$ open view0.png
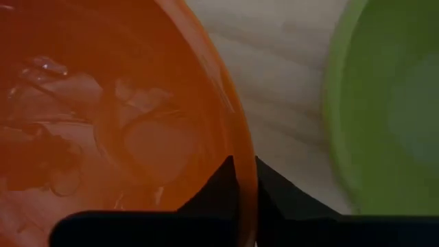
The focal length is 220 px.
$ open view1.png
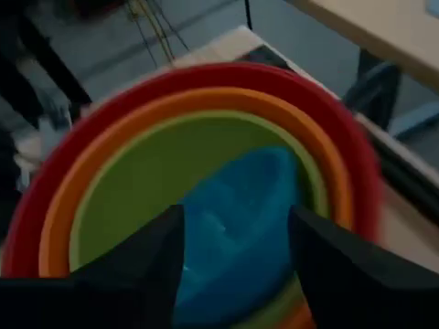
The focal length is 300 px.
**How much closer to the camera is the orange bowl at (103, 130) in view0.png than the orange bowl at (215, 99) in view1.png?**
12.4 cm

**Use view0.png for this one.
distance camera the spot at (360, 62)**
16.2 cm

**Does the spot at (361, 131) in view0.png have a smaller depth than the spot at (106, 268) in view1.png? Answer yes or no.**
no

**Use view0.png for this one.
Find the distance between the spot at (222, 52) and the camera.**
19.5 cm

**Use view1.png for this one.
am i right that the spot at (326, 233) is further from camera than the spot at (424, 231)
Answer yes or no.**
no

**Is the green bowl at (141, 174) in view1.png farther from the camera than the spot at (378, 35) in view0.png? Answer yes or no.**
yes

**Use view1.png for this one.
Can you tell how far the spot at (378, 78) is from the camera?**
31.1 cm

